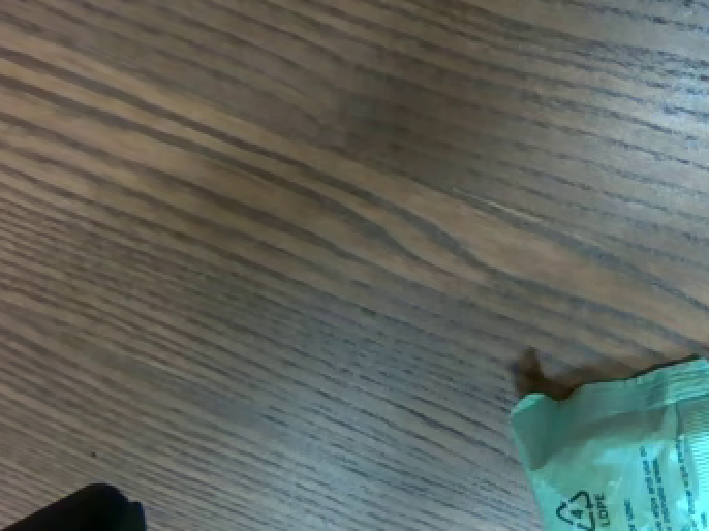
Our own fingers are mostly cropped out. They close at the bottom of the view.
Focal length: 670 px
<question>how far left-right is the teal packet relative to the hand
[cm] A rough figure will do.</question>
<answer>Right: 5 cm.</answer>
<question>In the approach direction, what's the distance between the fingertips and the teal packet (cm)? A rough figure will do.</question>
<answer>4 cm.</answer>
